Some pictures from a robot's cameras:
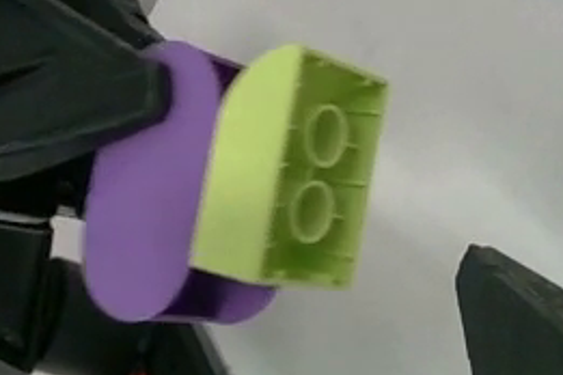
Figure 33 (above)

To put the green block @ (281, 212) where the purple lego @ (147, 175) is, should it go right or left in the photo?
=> left
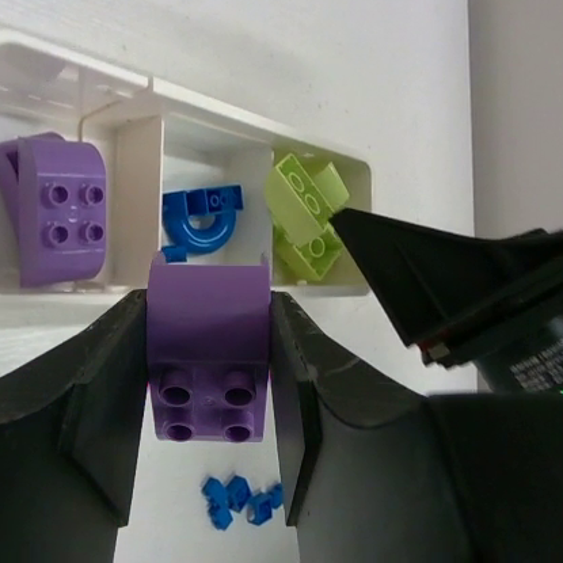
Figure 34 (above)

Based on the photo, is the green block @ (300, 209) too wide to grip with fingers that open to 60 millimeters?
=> no
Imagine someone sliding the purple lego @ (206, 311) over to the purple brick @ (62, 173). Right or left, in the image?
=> left
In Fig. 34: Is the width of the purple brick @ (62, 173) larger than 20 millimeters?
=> yes
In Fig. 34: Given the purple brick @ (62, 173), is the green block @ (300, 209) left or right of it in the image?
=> right
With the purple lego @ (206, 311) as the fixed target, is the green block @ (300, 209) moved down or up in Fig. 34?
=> down
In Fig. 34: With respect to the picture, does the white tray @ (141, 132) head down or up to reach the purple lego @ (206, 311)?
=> down
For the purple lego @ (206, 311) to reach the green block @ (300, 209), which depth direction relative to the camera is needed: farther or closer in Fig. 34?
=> farther
